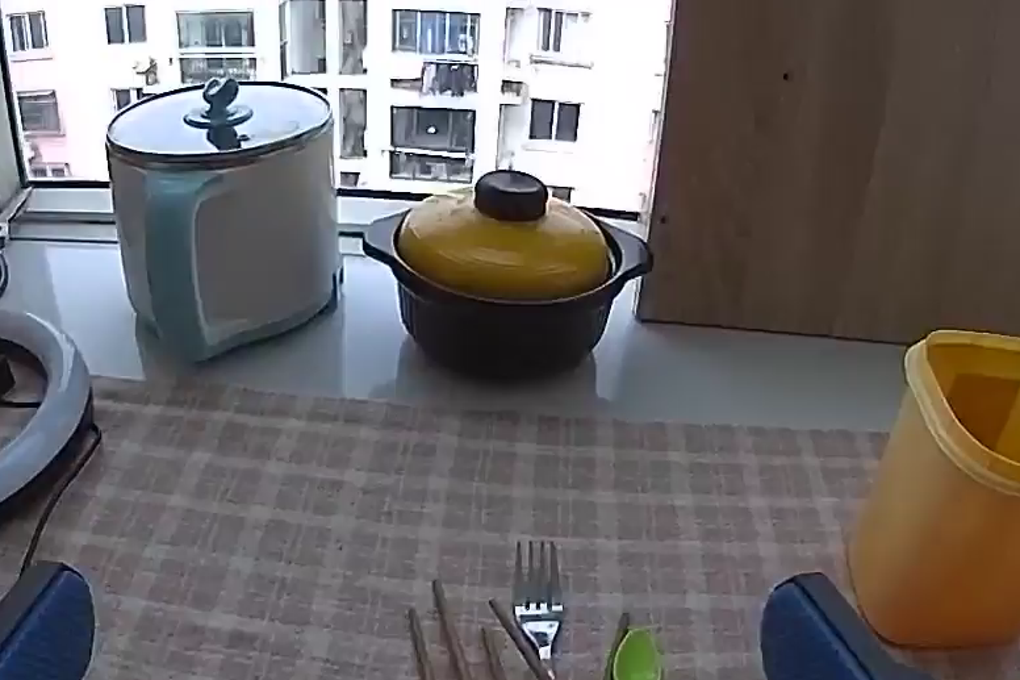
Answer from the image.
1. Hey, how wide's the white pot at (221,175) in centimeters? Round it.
approximately 16 centimeters
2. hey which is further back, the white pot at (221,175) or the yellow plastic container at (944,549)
the white pot
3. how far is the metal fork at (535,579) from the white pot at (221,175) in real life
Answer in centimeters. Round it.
approximately 31 centimeters
